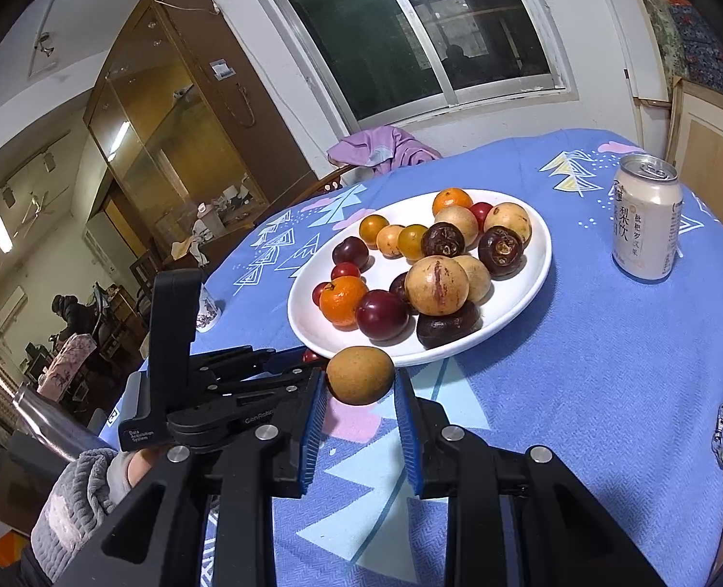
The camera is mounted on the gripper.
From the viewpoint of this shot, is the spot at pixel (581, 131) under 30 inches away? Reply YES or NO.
YES.
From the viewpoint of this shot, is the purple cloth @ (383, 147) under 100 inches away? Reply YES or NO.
YES.
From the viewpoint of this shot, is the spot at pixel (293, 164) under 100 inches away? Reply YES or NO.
YES.
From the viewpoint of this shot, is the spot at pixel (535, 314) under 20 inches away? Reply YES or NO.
YES.
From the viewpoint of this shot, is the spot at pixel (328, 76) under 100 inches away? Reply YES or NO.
YES.
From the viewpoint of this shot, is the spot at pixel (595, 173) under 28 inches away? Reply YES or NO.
YES.
